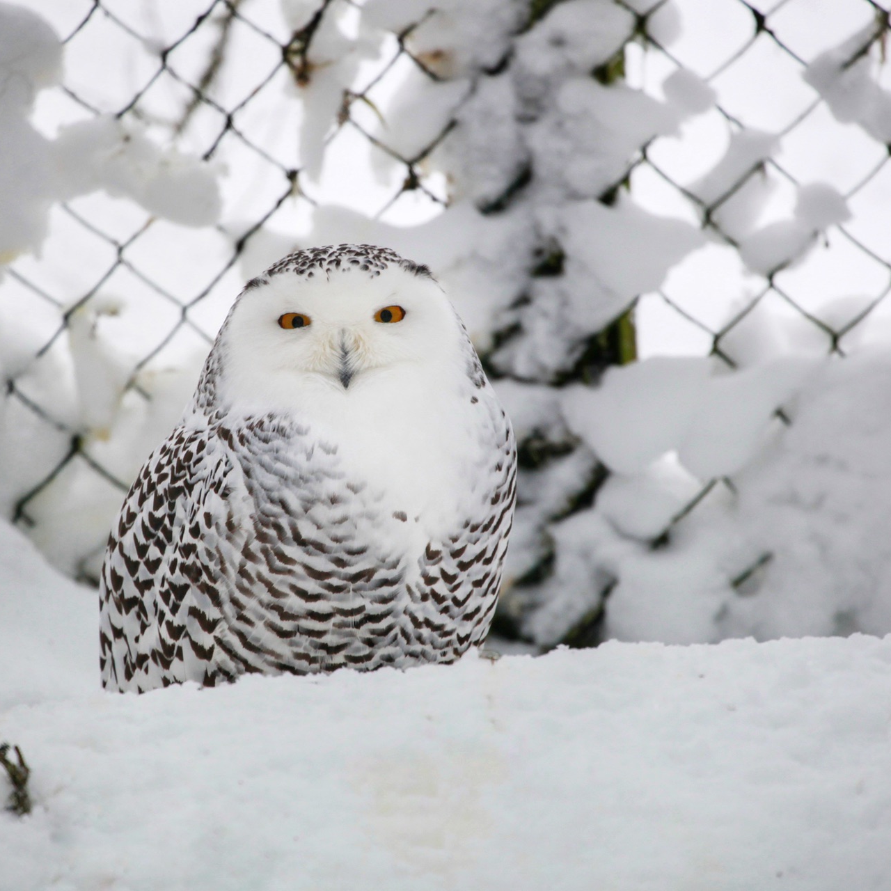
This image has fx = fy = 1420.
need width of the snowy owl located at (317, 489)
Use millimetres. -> I'd put it at 258 millimetres.
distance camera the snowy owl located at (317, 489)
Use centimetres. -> 98.3 centimetres.
